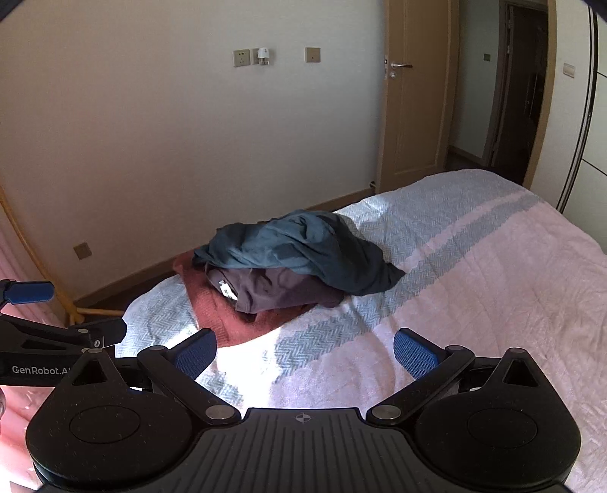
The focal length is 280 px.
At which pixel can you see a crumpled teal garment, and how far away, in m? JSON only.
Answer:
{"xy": [299, 250], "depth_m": 0.557}

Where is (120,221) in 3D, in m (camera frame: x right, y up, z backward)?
(-0.969, 0.218, -1.220)

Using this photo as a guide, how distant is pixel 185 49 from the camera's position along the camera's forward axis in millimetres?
901

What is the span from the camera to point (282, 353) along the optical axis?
1.595 feet

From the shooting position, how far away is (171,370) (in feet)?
0.242

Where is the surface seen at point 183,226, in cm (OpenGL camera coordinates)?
(-68.6, 20.8, -145.3)

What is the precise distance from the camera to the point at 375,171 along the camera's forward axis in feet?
6.325

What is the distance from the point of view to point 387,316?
0.564m

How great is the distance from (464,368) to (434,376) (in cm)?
1.1

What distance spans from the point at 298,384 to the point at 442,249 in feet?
1.648

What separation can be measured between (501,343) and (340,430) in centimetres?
59.9

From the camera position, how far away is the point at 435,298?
58.6 cm

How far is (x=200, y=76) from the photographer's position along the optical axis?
1.023m

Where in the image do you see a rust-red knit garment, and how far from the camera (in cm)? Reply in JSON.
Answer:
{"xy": [227, 314], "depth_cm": 50.3}

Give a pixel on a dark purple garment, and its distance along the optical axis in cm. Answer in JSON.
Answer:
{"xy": [280, 288], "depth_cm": 53.7}

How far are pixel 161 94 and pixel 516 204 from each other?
5.037 ft

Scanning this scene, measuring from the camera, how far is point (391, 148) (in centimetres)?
175.8

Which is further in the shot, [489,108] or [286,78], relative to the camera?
[489,108]

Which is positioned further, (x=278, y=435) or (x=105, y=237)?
(x=105, y=237)

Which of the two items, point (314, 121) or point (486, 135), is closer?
point (314, 121)

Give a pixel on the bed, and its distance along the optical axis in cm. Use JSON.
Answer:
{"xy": [493, 273], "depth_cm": 61.6}
